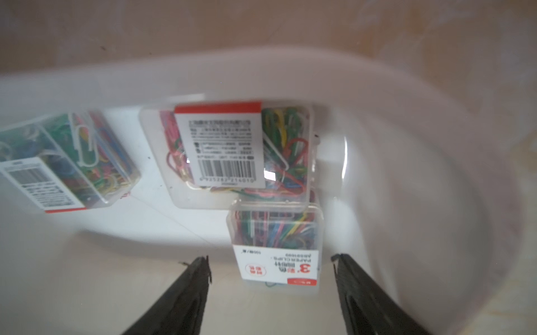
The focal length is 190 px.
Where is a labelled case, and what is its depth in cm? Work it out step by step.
Position in the image: (66, 162)
Edges: (61, 114), (75, 209)
Span in the image = √((75 − 61)² + (209 − 114)²) = 96 px
True span ≈ 4.8 cm
Depth = focal length × true span / span in the image = 190 × 4.8 / 96 = 9.5 cm
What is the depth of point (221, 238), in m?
0.15
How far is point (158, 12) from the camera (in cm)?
8.2
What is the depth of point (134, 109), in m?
0.10
